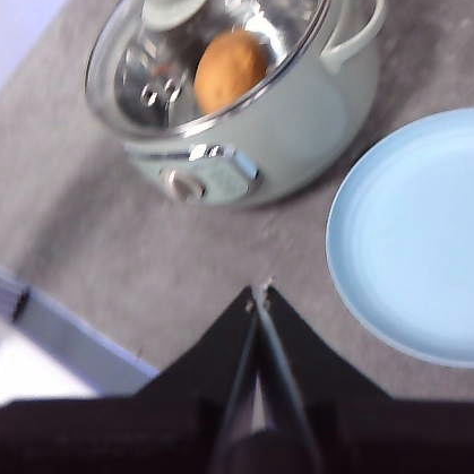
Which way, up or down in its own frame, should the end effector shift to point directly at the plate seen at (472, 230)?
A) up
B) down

B

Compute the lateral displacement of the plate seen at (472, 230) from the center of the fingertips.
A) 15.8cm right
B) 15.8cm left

A

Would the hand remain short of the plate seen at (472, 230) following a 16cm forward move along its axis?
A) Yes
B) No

A

